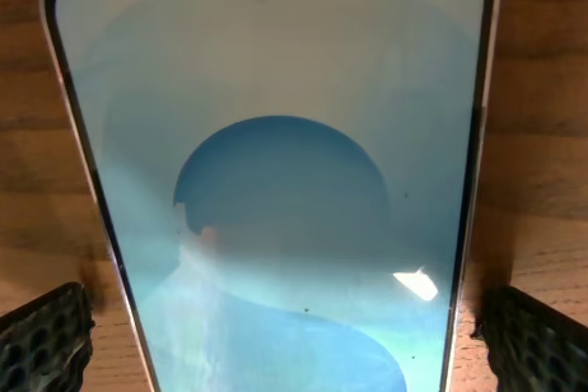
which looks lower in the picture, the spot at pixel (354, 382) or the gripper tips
the spot at pixel (354, 382)
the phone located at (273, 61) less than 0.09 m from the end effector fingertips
yes
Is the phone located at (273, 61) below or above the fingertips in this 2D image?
above
